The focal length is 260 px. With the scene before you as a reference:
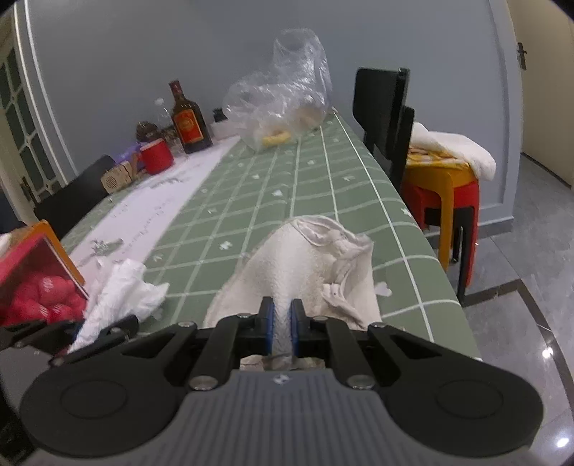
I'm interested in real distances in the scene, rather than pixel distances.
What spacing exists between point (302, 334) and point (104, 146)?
4.159 ft

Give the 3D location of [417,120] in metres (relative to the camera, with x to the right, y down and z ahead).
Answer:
(0.515, -0.458, 0.855)

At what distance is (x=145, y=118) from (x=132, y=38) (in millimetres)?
355

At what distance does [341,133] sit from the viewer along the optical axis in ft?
1.681

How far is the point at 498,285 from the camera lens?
0.874 meters

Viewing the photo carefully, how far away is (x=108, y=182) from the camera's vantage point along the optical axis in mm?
727

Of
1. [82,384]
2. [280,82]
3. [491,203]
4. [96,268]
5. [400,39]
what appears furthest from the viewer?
[491,203]

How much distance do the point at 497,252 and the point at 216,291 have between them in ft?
4.438

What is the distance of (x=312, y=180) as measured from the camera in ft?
1.187

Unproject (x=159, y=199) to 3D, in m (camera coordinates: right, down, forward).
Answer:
(-0.250, -0.085, 0.505)

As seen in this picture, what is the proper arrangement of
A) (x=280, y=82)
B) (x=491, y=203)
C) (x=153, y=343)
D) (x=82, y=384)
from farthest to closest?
(x=491, y=203), (x=280, y=82), (x=153, y=343), (x=82, y=384)

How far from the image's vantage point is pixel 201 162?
641mm

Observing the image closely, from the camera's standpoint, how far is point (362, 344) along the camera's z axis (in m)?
0.078

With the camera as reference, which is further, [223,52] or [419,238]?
[223,52]

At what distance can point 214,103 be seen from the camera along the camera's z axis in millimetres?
863

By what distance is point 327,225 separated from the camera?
0.162 m

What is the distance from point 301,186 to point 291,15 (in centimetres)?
75.3

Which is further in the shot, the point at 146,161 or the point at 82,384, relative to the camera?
the point at 146,161

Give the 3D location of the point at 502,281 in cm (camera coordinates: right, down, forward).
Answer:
(97.0, 17.9, 87.7)

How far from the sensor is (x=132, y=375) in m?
0.055

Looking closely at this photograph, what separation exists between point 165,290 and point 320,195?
0.670 ft

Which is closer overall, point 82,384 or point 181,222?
point 82,384

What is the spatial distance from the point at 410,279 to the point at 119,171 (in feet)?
2.802
